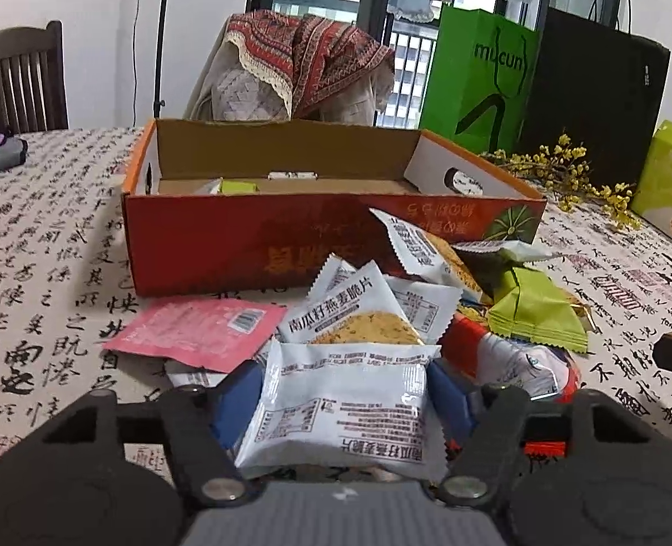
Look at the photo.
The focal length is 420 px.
how far is it the spot at (x=423, y=11) to the spot at (x=562, y=125)
(Unit: centimetres) Return JSON.
Answer:
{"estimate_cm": 211.5}
The spot at (x=290, y=43) vs the spot at (x=423, y=11): is the first one nearer the camera? Return JSON.
Answer:
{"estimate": true}
what is distance of the spot at (x=421, y=319) to the camera
(Unit: centimetres) Return JSON.
Answer:
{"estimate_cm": 20.4}
Determine whether the spot at (x=562, y=125) is positioned at a distance of less than 100 centimetres from the camera. Return JSON.
Answer:
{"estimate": true}
What's the camera depth reading for the spot at (x=170, y=52), in centimetres? Return JSON.
Answer:
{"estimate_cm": 146.0}
Let me check the distance from the spot at (x=421, y=319) to the spot at (x=290, y=43). (Unit: centimetres) Return JSON.
Answer:
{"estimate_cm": 112.8}
So how far away from us is the spot at (x=511, y=252) in this picture, in centimetres? Return JSON.
Answer:
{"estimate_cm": 26.0}
